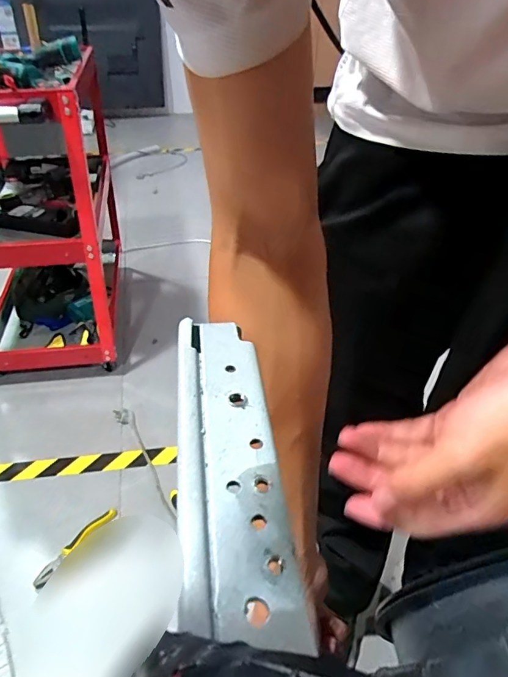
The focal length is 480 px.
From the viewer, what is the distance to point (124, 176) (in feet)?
8.075

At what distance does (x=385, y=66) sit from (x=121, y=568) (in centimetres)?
88.4

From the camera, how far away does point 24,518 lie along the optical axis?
0.939 metres

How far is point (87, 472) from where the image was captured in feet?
3.372

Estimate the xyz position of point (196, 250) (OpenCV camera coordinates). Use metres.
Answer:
(-0.226, -0.338, 1.824)

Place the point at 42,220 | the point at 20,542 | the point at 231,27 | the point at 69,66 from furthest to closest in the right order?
the point at 42,220 → the point at 69,66 → the point at 20,542 → the point at 231,27

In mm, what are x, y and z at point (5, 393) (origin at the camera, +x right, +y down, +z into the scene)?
(-656, 145, 1197)

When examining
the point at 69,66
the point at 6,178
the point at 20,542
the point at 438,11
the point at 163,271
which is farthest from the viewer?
the point at 163,271

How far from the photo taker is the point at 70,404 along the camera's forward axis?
1174 mm

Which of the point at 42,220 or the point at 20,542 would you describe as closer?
the point at 20,542

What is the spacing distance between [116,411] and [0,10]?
60.02 inches

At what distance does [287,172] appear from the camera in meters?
0.261

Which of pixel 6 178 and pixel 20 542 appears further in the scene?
pixel 6 178

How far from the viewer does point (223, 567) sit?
8.5cm

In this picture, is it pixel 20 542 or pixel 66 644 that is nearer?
pixel 66 644

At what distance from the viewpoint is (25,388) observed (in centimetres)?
121.1

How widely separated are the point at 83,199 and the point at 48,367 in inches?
19.60

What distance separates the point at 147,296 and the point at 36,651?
3.493 feet

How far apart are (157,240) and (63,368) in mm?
985

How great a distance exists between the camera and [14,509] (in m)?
0.952

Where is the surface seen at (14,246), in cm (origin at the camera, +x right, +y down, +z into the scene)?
(-54.2, -20.7, 103.2)

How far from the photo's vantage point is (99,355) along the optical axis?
1.249m

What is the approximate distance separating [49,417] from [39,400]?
6.9 cm
